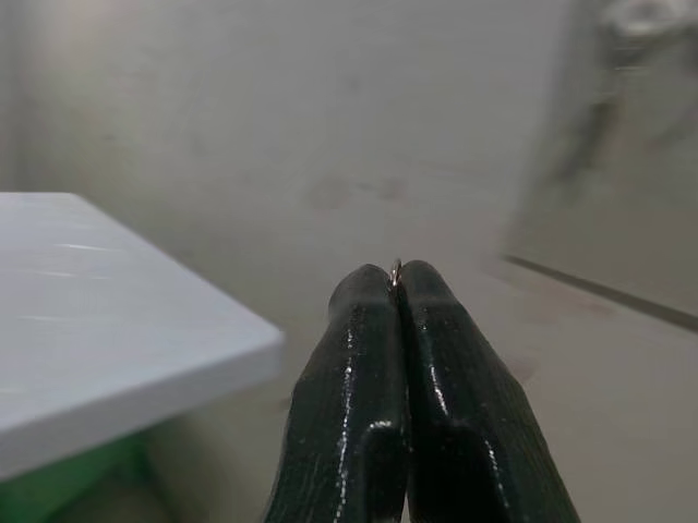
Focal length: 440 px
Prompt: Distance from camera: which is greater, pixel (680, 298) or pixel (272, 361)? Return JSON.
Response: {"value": "pixel (272, 361)"}

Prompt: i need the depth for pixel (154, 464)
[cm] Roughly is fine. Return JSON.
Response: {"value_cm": 93}

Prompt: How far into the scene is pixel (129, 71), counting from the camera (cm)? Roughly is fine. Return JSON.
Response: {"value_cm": 88}

